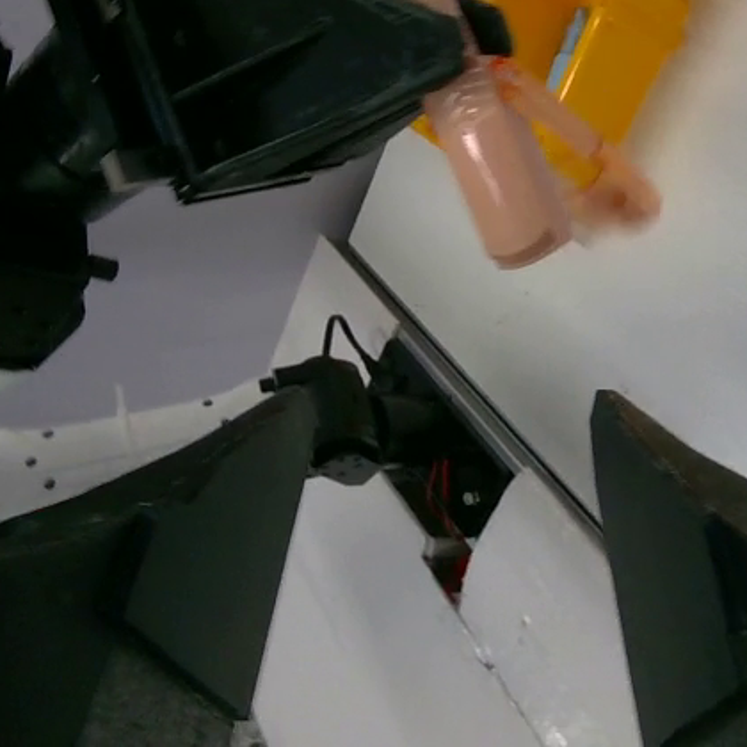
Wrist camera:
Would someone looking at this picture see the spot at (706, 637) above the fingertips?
No.

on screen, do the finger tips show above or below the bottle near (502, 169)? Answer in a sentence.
The finger tips appear below the bottle near (502, 169) in the photo.

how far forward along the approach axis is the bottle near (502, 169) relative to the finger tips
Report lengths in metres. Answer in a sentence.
The bottle near (502, 169) lies ahead of the gripper tips, along the gripper axis, by 0.044 m.

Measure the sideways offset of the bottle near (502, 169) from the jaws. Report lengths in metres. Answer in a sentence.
In the left-right direction, the bottle near (502, 169) is displaced from the claw by 0.011 m to the right.

